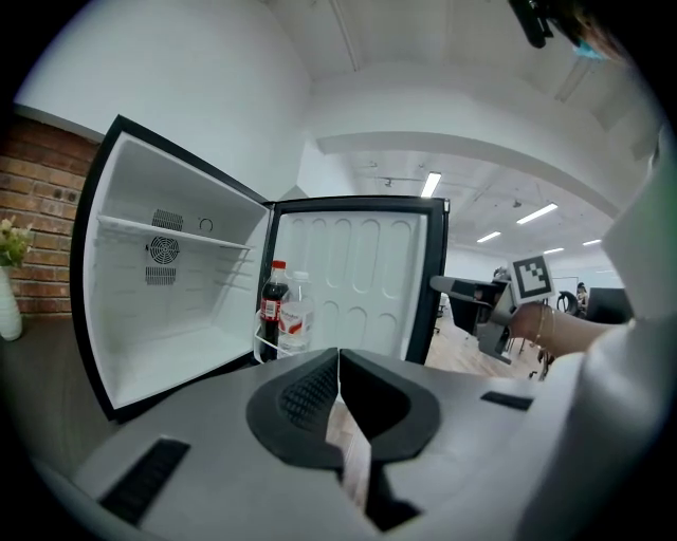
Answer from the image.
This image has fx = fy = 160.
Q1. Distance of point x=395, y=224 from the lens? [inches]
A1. about 11.2 inches

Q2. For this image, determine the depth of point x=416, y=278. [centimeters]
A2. about 26.3 centimeters

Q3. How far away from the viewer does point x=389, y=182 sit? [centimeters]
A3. about 290.8 centimeters

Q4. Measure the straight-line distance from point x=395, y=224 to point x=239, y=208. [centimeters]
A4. about 40.5 centimeters

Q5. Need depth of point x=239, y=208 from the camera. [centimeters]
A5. about 38.8 centimeters

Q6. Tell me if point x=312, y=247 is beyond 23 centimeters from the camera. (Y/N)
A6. Y

